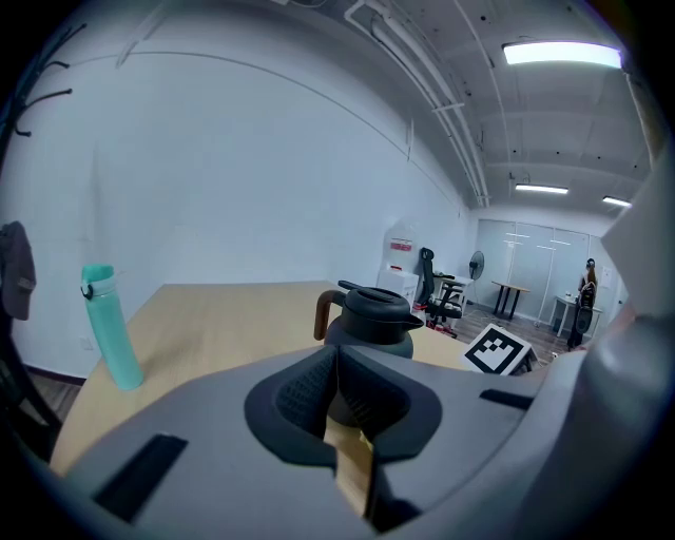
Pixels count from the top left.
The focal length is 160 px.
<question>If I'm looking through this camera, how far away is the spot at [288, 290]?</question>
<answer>Approx. 87.7 cm.</answer>
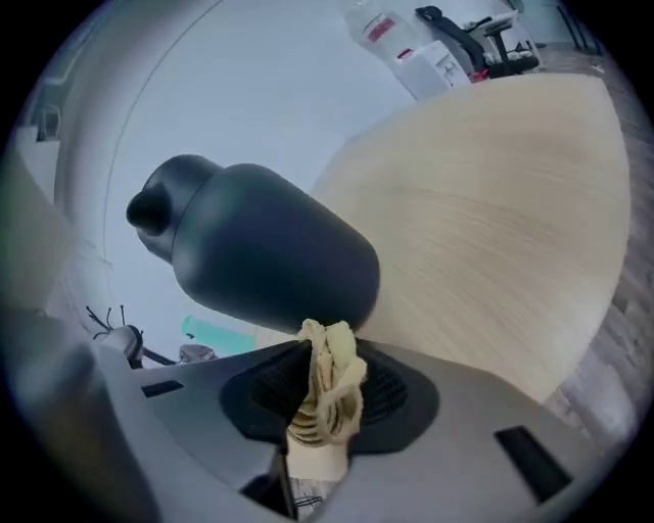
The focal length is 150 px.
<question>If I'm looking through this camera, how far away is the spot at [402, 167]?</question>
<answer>Approx. 23.9 cm.</answer>
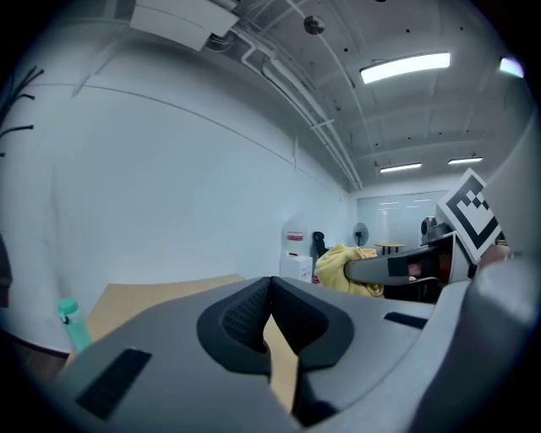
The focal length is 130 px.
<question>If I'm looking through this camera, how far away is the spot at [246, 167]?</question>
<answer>Approx. 134.0 cm.</answer>
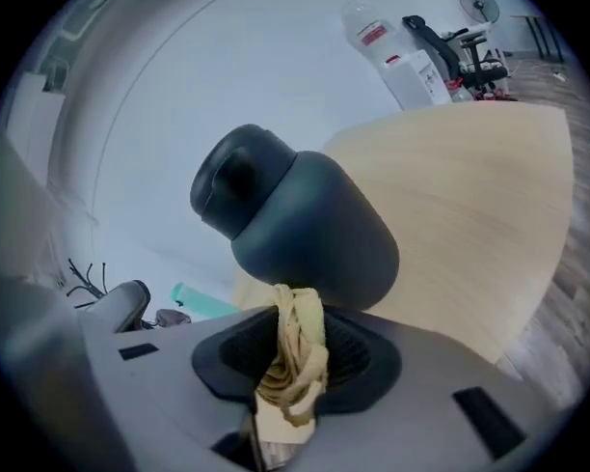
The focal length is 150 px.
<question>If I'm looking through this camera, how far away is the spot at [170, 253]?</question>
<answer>Approx. 101.9 cm.</answer>
